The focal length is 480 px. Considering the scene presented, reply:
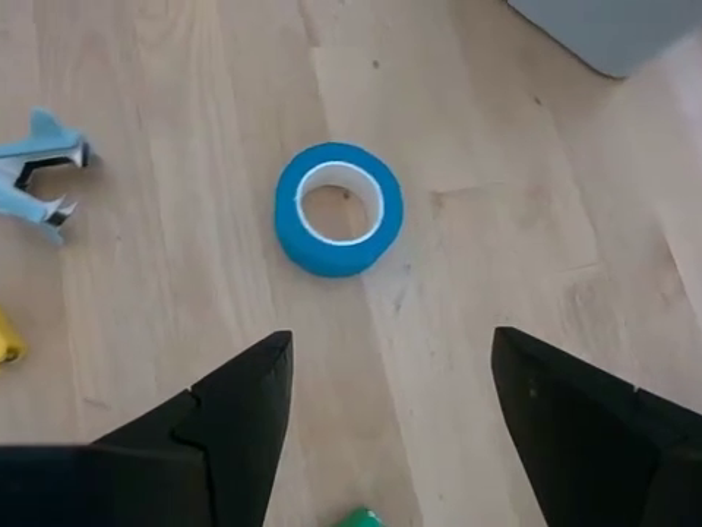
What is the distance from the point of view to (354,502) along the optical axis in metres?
0.214

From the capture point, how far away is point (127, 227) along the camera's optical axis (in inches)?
8.94

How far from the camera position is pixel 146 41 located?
10.03 inches

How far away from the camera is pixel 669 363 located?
0.858 ft

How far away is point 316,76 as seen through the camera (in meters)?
0.269

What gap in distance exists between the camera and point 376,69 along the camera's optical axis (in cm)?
27.7

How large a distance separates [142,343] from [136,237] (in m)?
0.051

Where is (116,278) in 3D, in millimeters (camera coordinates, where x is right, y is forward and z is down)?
(-110, 220, 7)

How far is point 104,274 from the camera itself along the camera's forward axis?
22.0cm

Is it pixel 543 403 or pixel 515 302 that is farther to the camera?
pixel 515 302

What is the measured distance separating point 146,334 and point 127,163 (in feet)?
0.285

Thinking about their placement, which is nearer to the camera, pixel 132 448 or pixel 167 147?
pixel 132 448

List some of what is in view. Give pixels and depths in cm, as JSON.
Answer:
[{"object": "blue tape", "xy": [337, 208], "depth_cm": 25.0}]

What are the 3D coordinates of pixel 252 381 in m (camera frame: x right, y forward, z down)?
(-0.016, 0.076, 0.019)

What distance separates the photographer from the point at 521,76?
0.969ft

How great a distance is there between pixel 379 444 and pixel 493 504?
0.062 meters

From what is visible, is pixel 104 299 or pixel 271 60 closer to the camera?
pixel 104 299

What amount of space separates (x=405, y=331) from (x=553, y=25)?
21.6 cm
